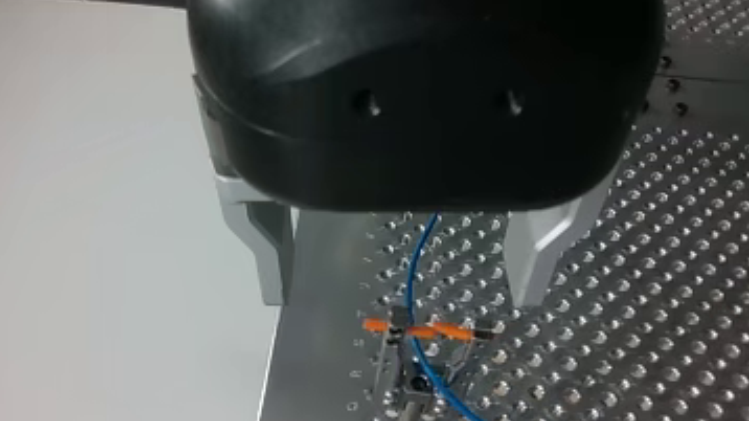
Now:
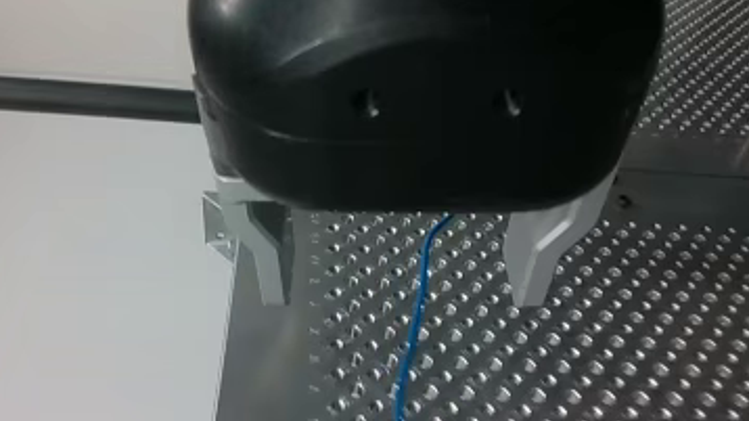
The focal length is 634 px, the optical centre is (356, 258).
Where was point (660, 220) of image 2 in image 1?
[713, 130]
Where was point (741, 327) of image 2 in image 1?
out of view
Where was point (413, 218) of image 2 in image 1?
hidden
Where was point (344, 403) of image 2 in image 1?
[391, 273]
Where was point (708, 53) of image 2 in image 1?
out of view
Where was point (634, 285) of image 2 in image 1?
[674, 190]
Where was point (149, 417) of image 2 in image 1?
[235, 272]
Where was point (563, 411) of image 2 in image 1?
[581, 295]
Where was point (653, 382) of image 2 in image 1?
[670, 277]
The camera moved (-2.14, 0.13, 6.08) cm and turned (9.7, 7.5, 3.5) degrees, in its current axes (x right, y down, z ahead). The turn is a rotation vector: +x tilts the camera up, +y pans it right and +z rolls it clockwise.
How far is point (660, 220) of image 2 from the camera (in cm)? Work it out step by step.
In image 1: (713, 130)
Lens distortion: small
With the camera's turn undone = (713, 130) rotated by (-9.7, -7.5, -3.5) degrees = (600, 226)
Shift in x = 600 - 660 = -60 px
Pixels from centre = 600 - 356 = 244 px
Depth = (focal length · move right - pixels from centre · move ahead) / shift = (634 · (-2.14) - 244 · 6.08) / (-60) = (-1356.76 - 1483.52) / (-60) = -2840.28 / (-60) = 47.3 cm
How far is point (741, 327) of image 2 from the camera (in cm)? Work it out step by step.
In image 1: out of view, so can't triangulate
Estimated depth ≈ 40.9 cm
